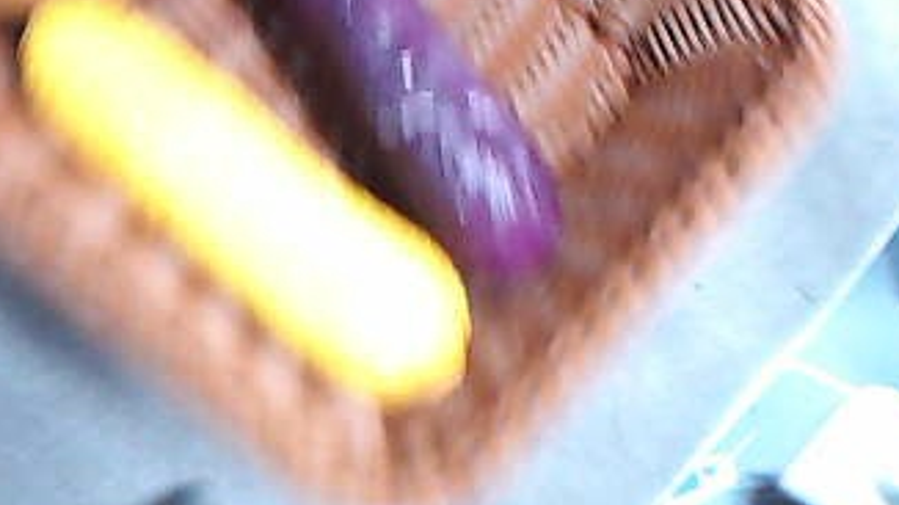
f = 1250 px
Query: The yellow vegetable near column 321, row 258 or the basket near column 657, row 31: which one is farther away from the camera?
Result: The basket.
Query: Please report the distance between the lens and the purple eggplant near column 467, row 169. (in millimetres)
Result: Around 319 millimetres.
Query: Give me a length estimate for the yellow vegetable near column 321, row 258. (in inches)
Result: Around 5.3 inches.
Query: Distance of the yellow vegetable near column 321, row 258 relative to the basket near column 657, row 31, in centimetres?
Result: Around 13.9 centimetres.
